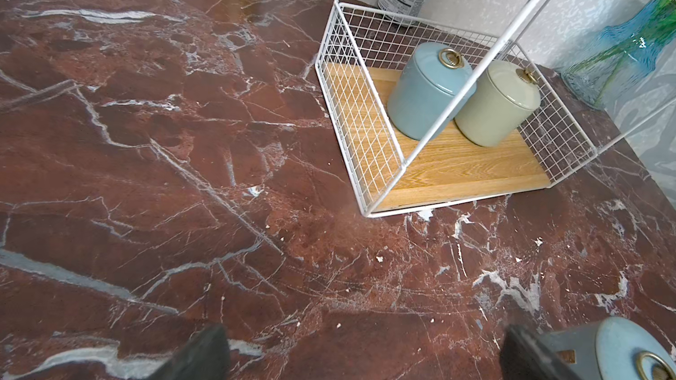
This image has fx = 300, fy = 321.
Give the end-effector-frame move to the blue-grey canister near (x=430, y=89), all three parts. In meters, please. Positive means right and up and forward. (+0.066, +0.019, +0.236)
If you want to line up with the beige canister near (x=498, y=103), is it a left or a right move? right
How far back from the lens is the beige canister near (x=498, y=103) in meters? 0.343
